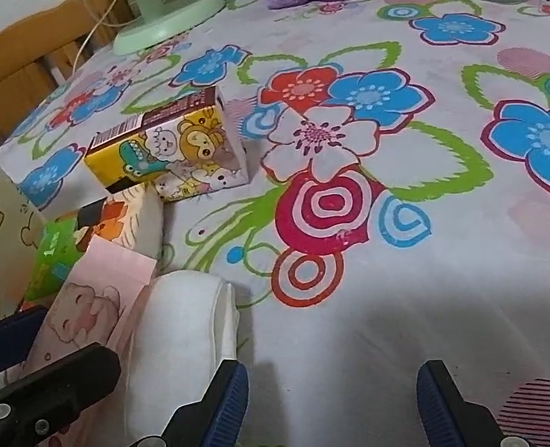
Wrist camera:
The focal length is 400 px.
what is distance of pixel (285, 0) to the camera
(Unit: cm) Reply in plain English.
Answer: Pixel (285, 0) sits about 41.2 cm away.
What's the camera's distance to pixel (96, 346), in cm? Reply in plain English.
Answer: About 11.8 cm from the camera.
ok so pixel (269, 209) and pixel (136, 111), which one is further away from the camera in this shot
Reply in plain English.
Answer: That's pixel (136, 111).
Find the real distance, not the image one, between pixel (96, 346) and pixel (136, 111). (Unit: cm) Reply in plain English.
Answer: They're about 25.6 cm apart.
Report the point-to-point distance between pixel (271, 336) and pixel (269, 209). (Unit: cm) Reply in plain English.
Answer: Best guess: 6.6 cm.
